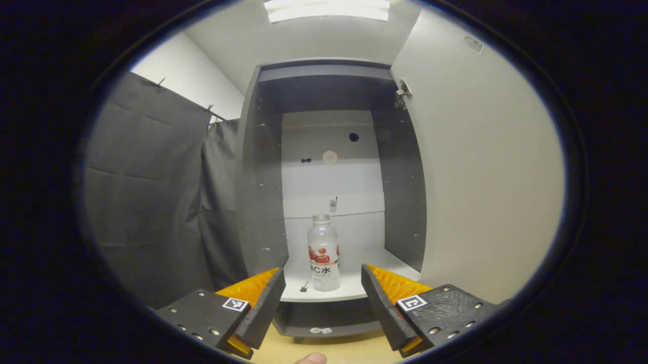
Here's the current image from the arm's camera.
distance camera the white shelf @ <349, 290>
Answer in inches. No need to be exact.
11
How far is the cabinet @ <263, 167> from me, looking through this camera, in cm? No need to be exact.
38
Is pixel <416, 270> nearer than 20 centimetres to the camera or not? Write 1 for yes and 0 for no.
0
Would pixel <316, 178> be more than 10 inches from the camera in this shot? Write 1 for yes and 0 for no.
1
